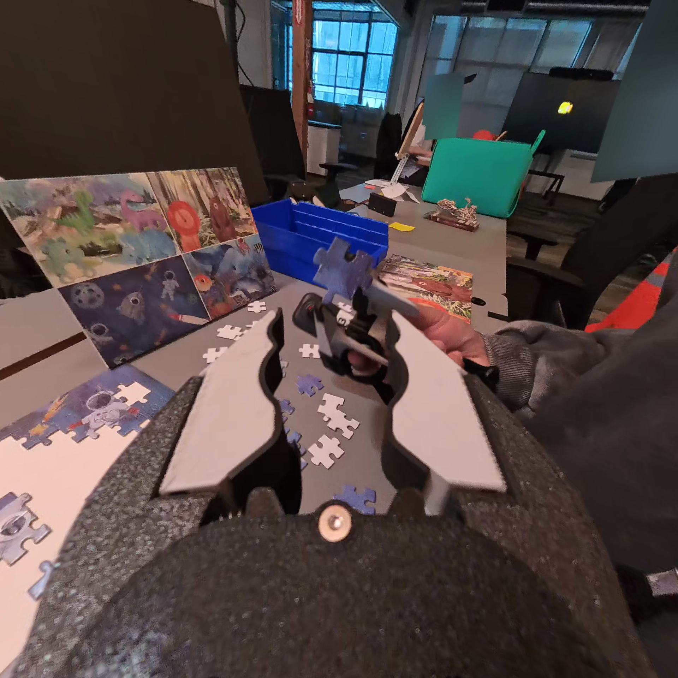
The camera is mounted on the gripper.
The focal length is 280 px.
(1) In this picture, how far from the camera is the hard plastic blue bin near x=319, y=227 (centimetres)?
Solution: 74.2 cm
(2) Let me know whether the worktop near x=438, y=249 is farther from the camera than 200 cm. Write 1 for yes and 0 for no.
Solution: 0
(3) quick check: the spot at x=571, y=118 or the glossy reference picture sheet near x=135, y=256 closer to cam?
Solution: the glossy reference picture sheet near x=135, y=256
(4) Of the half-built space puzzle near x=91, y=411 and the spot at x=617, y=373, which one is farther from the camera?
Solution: the half-built space puzzle near x=91, y=411
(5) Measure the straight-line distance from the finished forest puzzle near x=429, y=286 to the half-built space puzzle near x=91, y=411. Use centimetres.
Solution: 62.4 cm
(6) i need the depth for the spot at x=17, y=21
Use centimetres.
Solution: 30.5 cm
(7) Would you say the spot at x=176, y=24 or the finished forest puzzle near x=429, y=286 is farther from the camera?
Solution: the finished forest puzzle near x=429, y=286
